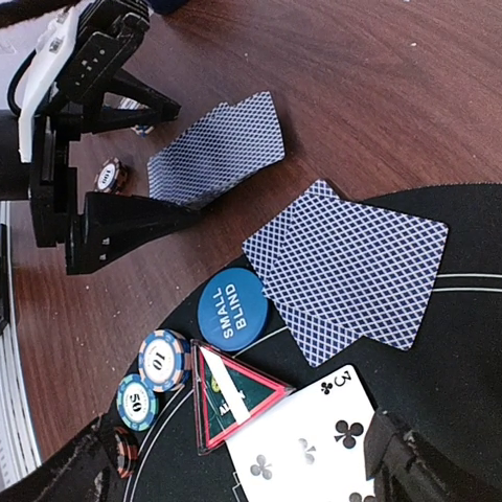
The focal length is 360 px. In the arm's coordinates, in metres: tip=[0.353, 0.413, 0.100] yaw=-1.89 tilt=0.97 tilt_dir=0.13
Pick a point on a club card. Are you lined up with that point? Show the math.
Club card: pixel (299, 452)
Spot straight below the gripper: (333, 417)
Offset right in the image ≈ -0.019 m
Offset up in the image ≈ -0.017 m
Image right, in the arm's axes = (cos(yaw), sin(yaw)) = (cos(-1.89), sin(-1.89)) = (-0.314, -0.949)
Image up, in the arm's axes = (-sin(yaw), cos(yaw)) = (0.949, -0.314)
Move = offset right × image right + offset up × image up = -0.019 × (-0.314, -0.949) + (-0.017) × (0.949, -0.314) = (-0.010, 0.023) m
Goal = tip + move = (0.353, 0.413) + (-0.010, 0.023) = (0.343, 0.436) m
Length of the move = √((-0.010)² + 0.023²) = 0.025 m
Lined up (within 0.02 m)? 0.025 ≥ 0.02, so no
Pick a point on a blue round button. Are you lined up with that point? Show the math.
Blue round button: pixel (234, 309)
Spot straight below the gripper: (333, 417)
Offset right in the image ≈ -0.052 m
Offset up in the image ≈ 0.063 m
Image right, in the arm's axes = (cos(yaw), sin(yaw)) = (cos(-1.89), sin(-1.89)) = (-0.314, -0.949)
Image up, in the arm's axes = (-sin(yaw), cos(yaw)) = (0.949, -0.314)
Move = offset right × image right + offset up × image up = -0.052 × (-0.314, -0.949) + 0.063 × (0.949, -0.314) = (0.076, 0.030) m
Goal = tip + move = (0.353, 0.413) + (0.076, 0.030) = (0.429, 0.443) m
Length of the move = √(0.076² + 0.030²) = 0.082 m
Lined up (within 0.02 m)? 0.082 ≥ 0.02, so no
